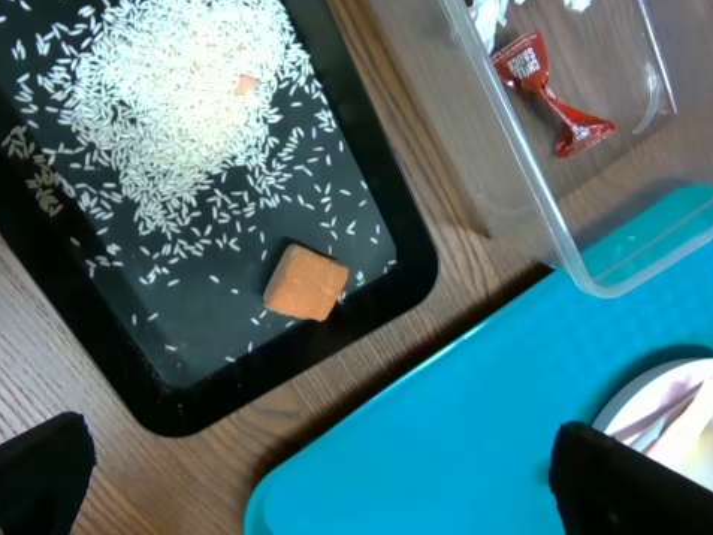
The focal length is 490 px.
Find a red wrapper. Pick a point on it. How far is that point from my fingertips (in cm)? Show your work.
Where the fingertips would meet: pixel (318, 439), depth ≈ 9.5 cm
Red wrapper: pixel (522, 66), depth ≈ 28.0 cm
Ahead = object depth − fingertip depth = 28.0 − 9.5 = 18.5 cm
Right of the fingertips ≈ 11.7 cm
Down from the fingertips ≈ -15.1 cm
Straight-line distance = √(ahead² + right² + down²) = √(18.5² + 11.7² + (-15.1)²) = 26.6 cm
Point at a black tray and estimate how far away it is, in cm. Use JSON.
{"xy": [183, 386], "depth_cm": 29.5}
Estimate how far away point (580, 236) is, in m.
0.337
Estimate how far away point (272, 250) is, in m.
0.289
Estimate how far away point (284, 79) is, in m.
0.270
